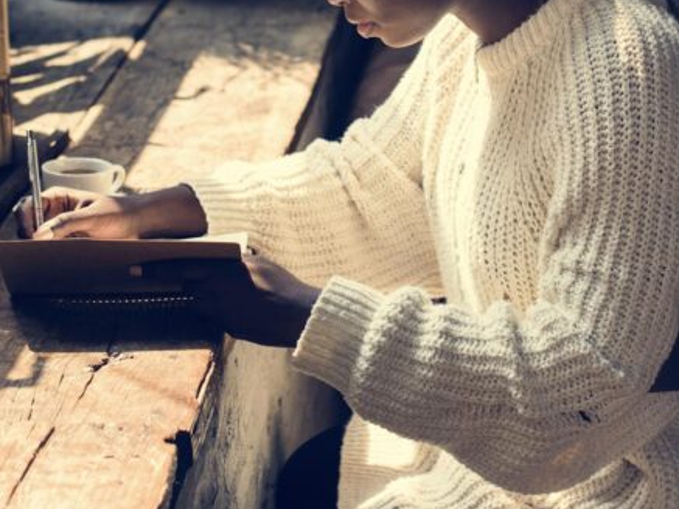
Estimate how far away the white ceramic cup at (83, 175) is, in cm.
197.9
